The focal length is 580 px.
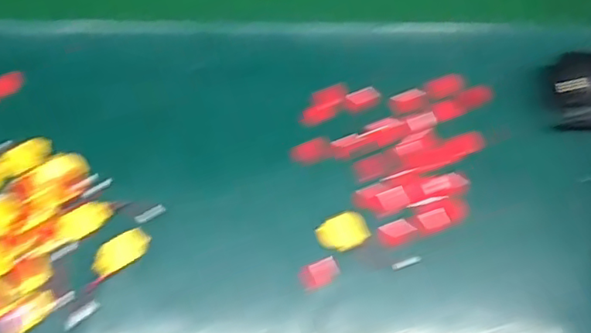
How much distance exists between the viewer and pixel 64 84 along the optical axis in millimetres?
405

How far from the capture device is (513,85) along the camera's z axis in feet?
1.456

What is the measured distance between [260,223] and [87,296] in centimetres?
11.6

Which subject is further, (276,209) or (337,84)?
(337,84)

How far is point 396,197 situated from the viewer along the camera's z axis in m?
0.399

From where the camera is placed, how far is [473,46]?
453mm

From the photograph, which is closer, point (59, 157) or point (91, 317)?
point (91, 317)

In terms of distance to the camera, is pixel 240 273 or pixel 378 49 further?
pixel 378 49

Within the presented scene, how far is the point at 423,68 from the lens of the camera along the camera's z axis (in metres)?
0.445

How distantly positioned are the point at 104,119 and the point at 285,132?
125mm

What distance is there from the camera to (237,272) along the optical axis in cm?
37.1

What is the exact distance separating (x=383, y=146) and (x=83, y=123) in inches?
8.25

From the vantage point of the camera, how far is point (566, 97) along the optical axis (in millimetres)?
432

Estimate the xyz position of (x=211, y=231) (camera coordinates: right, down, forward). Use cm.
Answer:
(-5.5, 4.3, 37.8)

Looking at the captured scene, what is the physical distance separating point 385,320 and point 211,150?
0.161m

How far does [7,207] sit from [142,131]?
98mm

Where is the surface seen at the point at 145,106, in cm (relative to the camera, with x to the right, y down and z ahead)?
(-10.3, -4.1, 39.8)

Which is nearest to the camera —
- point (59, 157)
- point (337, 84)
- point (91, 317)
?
point (91, 317)

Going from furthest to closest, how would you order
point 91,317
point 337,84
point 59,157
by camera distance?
point 337,84 → point 59,157 → point 91,317

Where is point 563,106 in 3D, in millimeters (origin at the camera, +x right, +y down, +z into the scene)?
(201, -45, 433)

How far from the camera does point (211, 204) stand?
15.16 inches

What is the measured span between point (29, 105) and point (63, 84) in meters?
0.029

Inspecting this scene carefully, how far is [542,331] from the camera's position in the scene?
1.271ft
